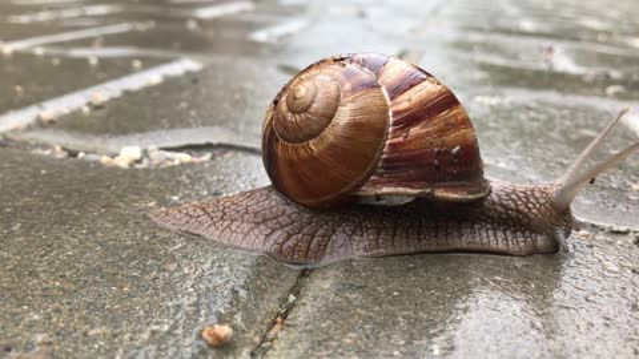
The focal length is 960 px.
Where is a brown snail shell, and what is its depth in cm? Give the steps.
Pixel: (369, 136)
Edge pixels: (265, 125), (478, 146)
Apparent size = √((478 − 265)² + (146 − 125)²) = 214 px
True size ≈ 3.8 cm
Distance from the camera = focal length × true size / apparent size = 960 × 3.8 / 214 = 17.0 cm
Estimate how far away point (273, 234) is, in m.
0.169
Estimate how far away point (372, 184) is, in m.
0.170
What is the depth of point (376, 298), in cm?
15.1
